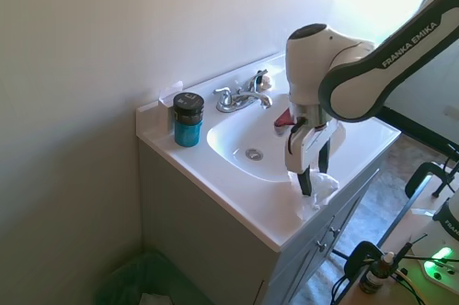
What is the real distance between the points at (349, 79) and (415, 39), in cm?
9.7
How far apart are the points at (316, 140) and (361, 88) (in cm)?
20.8
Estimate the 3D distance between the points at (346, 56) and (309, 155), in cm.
20.9
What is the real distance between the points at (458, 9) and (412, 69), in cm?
8.8
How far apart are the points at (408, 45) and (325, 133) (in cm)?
28.9
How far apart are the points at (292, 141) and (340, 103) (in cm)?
14.1
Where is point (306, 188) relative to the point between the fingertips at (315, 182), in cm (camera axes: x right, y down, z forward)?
-3.1, 1.1, -4.5
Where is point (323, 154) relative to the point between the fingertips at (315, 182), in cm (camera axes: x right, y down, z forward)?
1.5, -6.3, -0.5
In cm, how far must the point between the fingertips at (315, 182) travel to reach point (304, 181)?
7.1
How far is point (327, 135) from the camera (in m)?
0.778
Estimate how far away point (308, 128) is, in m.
0.708
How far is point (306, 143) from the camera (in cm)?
70.7
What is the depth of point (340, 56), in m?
0.611
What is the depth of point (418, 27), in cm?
48.9
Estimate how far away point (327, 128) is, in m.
0.774
